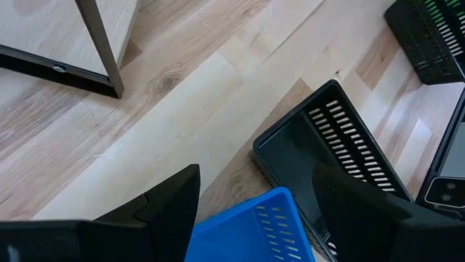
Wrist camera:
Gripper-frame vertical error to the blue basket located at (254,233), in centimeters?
Shift 11 centimeters down.

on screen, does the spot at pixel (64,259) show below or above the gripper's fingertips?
In the image, the spot at pixel (64,259) is below the gripper's fingertips.

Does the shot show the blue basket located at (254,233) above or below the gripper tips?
The blue basket located at (254,233) appears below the gripper tips in the shot.

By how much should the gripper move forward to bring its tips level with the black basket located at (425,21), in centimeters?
Approximately 25 centimeters.

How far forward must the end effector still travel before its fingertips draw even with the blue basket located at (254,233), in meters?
0.09 meters from the fingertips.

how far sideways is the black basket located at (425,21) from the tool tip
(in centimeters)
Close to 24 centimeters right.

